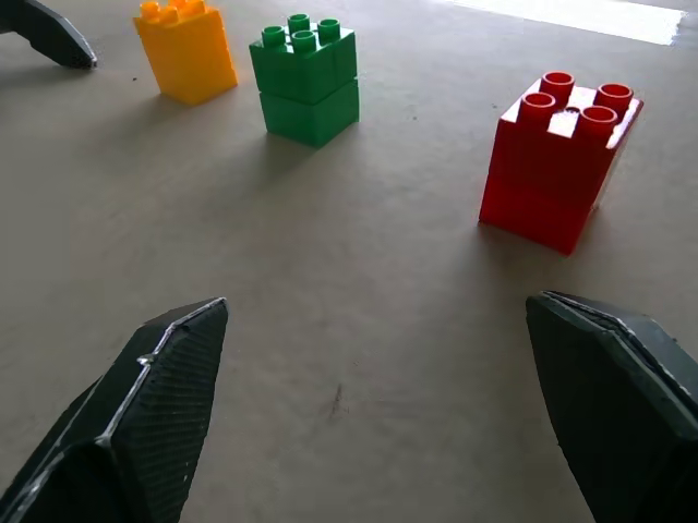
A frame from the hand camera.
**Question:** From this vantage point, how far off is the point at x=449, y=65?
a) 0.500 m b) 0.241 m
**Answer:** b

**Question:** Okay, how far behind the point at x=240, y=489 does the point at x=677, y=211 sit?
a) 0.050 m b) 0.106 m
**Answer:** a

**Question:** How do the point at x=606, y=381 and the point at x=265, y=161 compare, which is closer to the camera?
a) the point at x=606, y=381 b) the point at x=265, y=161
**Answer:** a

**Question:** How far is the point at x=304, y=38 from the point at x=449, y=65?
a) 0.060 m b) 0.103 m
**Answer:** b

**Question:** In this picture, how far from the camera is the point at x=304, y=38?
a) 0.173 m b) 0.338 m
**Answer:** a

